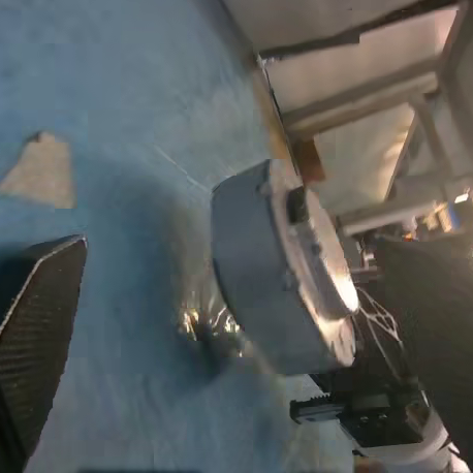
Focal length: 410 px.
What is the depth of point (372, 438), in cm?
22.2
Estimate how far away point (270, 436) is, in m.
0.237
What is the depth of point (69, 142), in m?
0.141
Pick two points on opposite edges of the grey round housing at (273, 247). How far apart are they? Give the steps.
Real span ≈ 8.5 cm
Edge pixels: (248, 170), (315, 372)
Span in the image = √((315 − 248)² + (372 − 170)²) = 213 px
